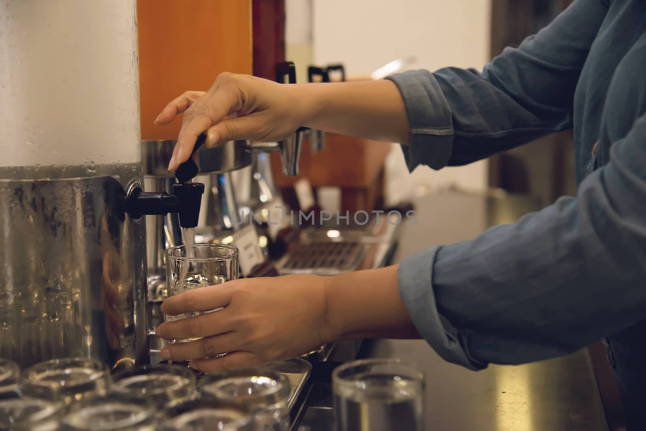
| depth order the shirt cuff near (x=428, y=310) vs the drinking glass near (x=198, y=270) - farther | the drinking glass |
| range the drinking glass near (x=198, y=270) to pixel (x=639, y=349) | 47 cm |
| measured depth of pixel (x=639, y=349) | 102 cm |
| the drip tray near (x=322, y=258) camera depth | 169 cm |
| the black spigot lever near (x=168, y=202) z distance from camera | 100 cm |
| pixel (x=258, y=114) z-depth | 116 cm |
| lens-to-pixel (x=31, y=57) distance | 94 cm |
